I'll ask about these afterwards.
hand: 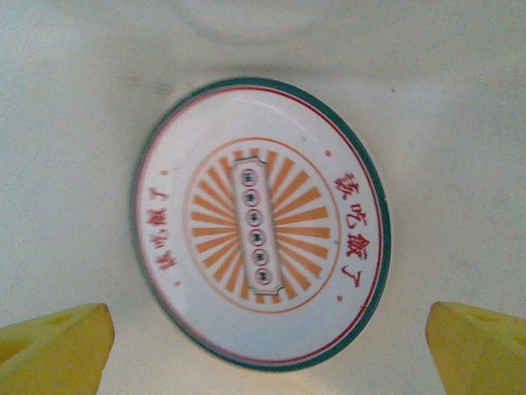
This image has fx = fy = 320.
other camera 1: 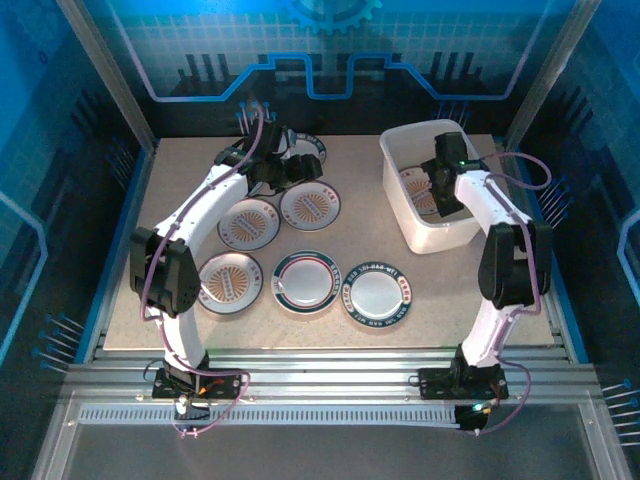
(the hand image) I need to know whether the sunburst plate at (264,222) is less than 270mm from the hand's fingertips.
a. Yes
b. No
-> a.
